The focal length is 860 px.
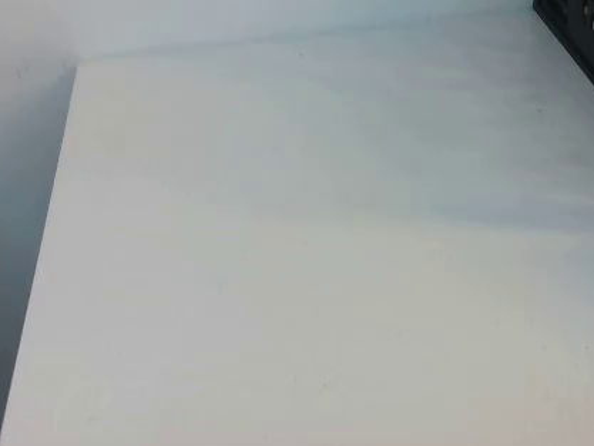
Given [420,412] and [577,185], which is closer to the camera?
[420,412]

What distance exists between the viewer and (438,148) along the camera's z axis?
0.476m

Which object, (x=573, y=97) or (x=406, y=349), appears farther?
(x=573, y=97)

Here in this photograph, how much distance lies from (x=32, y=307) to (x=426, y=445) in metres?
0.188

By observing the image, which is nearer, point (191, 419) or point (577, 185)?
point (191, 419)

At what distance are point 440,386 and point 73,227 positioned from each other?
0.205m

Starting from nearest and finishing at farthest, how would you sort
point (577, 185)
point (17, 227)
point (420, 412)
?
point (420, 412)
point (577, 185)
point (17, 227)

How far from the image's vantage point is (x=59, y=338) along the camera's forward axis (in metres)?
0.371

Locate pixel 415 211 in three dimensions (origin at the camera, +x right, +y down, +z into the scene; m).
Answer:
(0.060, -0.006, 0.432)

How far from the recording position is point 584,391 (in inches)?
13.01

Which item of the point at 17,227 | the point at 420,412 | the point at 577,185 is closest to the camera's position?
the point at 420,412

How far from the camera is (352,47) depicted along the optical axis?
576 mm

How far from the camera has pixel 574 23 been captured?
55.2cm

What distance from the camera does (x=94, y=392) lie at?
34.5 centimetres

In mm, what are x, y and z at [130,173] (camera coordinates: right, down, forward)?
(-90, -27, 472)

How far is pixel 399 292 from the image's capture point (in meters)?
0.383

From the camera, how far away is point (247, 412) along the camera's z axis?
33.2 centimetres

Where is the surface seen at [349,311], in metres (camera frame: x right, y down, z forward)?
(0.023, 0.039, 0.375)

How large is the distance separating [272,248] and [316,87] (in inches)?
6.25

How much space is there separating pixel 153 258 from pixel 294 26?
246mm

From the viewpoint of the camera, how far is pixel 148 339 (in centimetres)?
36.7

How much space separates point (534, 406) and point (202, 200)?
204 mm
